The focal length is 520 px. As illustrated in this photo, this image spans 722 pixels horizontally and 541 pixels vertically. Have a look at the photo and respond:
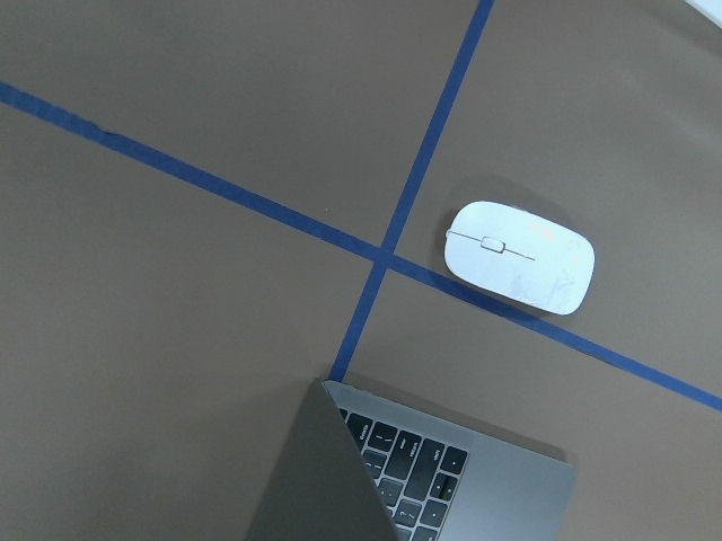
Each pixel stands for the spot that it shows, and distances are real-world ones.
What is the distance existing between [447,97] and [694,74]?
0.695ft

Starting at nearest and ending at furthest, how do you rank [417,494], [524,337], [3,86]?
[3,86]
[417,494]
[524,337]

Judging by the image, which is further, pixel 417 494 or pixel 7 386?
pixel 417 494

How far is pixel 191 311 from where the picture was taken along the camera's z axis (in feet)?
1.031

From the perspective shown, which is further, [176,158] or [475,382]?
[475,382]

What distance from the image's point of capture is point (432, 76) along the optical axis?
0.346 meters

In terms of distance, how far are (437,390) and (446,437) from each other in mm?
32

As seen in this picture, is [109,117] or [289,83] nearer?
[109,117]

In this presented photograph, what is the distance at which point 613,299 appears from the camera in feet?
1.303

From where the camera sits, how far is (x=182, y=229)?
309mm

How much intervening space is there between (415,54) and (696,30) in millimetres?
236

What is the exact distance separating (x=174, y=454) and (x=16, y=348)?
0.107 metres

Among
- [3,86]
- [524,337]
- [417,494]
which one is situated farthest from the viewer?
[524,337]

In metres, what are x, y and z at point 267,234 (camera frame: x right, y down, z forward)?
(-0.057, -0.023, 0.323)

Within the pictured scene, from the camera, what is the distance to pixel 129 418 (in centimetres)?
30.9

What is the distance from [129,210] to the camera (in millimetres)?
301

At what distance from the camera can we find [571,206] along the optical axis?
382 mm

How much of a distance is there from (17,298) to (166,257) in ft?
0.266

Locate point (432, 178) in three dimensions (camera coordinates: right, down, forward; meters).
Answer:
(0.048, -0.063, 0.351)

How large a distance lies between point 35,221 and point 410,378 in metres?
0.245

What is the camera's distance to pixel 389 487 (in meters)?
0.343

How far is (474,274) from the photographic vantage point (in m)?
0.348

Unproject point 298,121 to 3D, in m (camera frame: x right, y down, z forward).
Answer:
(-0.039, -0.094, 0.324)
